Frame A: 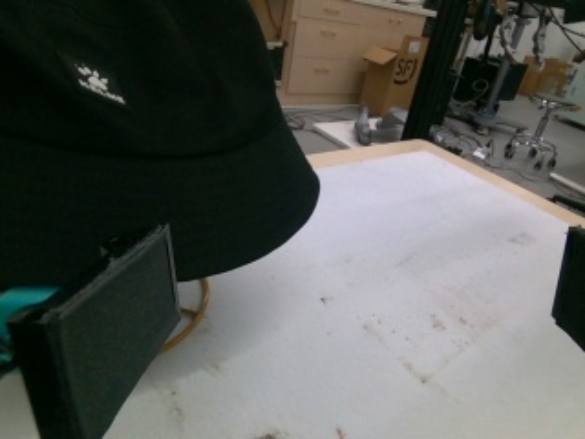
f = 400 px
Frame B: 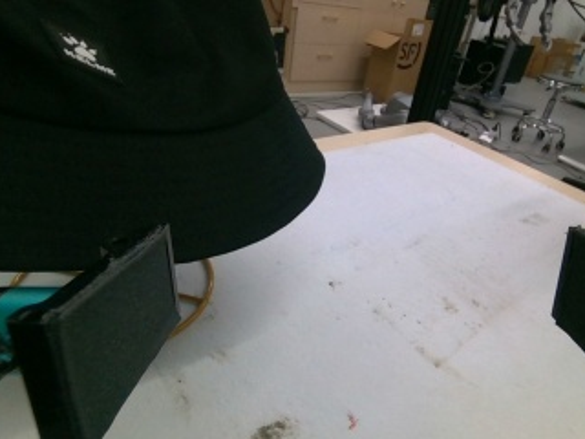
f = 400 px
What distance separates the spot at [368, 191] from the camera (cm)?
55.7 centimetres.
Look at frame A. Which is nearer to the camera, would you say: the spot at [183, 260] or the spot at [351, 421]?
The spot at [183, 260].
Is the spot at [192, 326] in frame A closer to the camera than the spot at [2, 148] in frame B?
Nope.
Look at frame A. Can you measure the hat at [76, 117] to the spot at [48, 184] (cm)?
3.4 centimetres.
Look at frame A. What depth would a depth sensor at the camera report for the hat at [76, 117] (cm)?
19.7 centimetres.
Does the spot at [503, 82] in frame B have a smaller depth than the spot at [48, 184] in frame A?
Nope.
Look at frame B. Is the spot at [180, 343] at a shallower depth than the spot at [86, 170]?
Nope.
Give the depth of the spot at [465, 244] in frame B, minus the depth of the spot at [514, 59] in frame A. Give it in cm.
-291.5 centimetres.
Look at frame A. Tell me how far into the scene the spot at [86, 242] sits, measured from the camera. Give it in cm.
19.1 centimetres.
